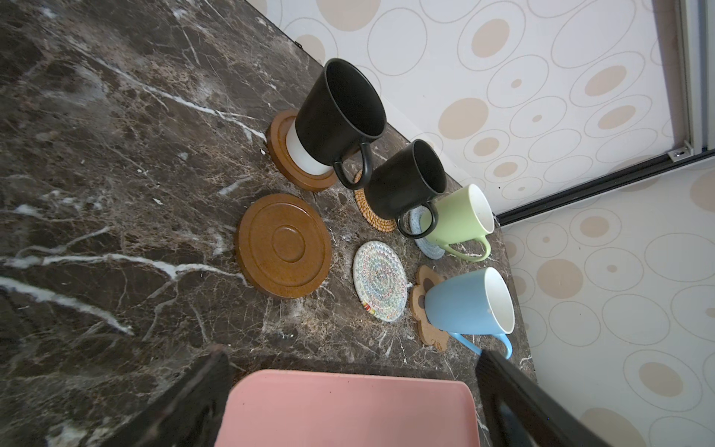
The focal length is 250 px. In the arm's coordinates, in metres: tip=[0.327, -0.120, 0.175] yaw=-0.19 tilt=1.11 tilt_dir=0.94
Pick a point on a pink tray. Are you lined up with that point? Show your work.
Pink tray: at (284, 407)
Going straight down, the gripper lands at: (219, 367)
Error right in the image ~ 0.060 m
Error up in the image ~ -0.030 m
Image right, in the arm's axes = (cos(yaw), sin(yaw)) = (cos(-0.19), sin(-0.19)) = (0.982, -0.189)
Image up, in the arm's axes = (-sin(yaw), cos(yaw)) = (0.189, 0.982)
Move = error right * image right + error up * image up = 0.060 * (0.982, -0.189) + (-0.030) * (0.189, 0.982) = (0.053, -0.041) m
New position = tip + move = (0.327, -0.120) + (0.053, -0.041) = (0.380, -0.161) m
Distance to move = sqrt(0.053**2 + (-0.041)**2) = 0.067 m
Lined up (within 0.02 m)? 0.067 >= 0.02, so no
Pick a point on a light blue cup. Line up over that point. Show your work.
Light blue cup: at (467, 303)
Going straight down, the gripper lands at: (219, 367)
Error right in the image ~ 0.273 m
Error up in the image ~ 0.068 m
Image right, in the arm's axes = (cos(yaw), sin(yaw)) = (cos(-0.19), sin(-0.19)) = (0.982, -0.189)
Image up, in the arm's axes = (-sin(yaw), cos(yaw)) = (0.189, 0.982)
Move = error right * image right + error up * image up = 0.273 * (0.982, -0.189) + 0.068 * (0.189, 0.982) = (0.281, 0.015) m
New position = tip + move = (0.327, -0.120) + (0.281, 0.015) = (0.608, -0.105) m
Distance to move = sqrt(0.281**2 + 0.015**2) = 0.281 m
Already lined up (within 0.02 m)? 0.281 >= 0.02, so no
